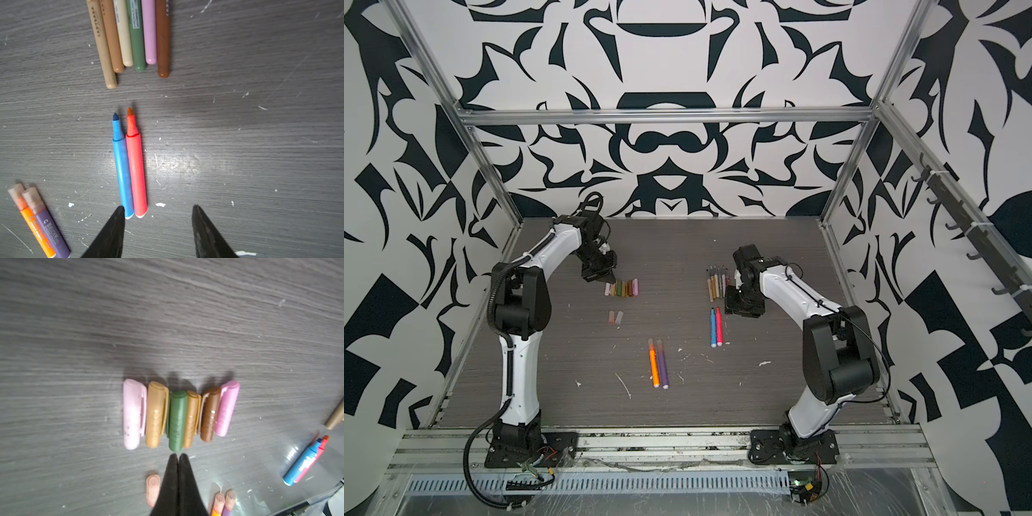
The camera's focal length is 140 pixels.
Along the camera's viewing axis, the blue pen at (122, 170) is 6.1 inches out.
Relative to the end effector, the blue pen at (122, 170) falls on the left.
